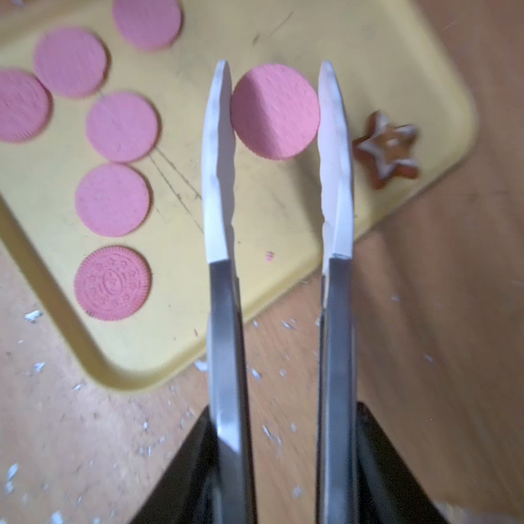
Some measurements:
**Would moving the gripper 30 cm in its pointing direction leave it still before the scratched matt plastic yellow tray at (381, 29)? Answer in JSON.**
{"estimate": false}

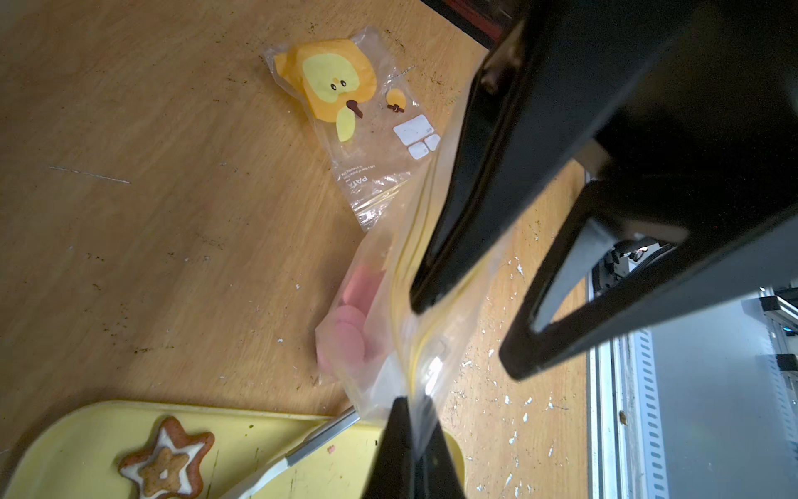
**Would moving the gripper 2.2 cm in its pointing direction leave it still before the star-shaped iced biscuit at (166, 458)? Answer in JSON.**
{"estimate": true}

